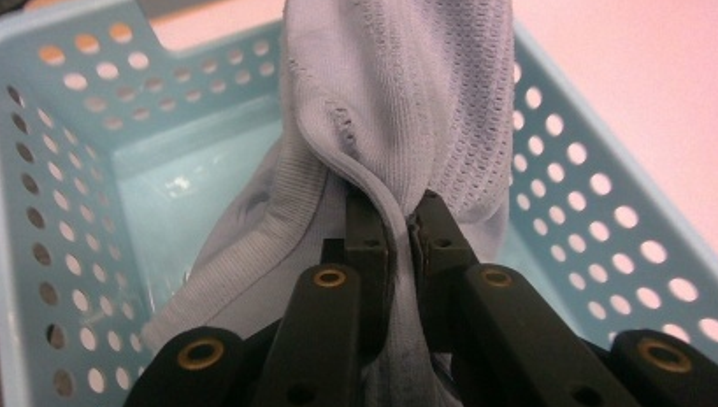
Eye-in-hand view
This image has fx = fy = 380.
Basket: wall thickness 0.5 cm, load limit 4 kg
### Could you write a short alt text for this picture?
Black gripper fingers pinch a pale knitted fabric item above a light blue plastic basket with round holes.

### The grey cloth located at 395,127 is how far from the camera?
10.1 cm

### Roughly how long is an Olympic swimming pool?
50 metres

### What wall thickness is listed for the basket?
The listed wall thickness of the basket is 0.5 cm.

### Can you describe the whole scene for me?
A black robotic gripper with brass-coloured rings at its joints is gripping a pale, greyish knitted fabric item. Below it is a light blue plastic basket with rows of round holes in its sides. The basket rests on a pale pinkish surface.

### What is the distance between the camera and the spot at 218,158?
22.2 cm

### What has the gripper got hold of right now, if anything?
It is pinching a pale grey-lavender piece of knitted fabric between its black fingers.

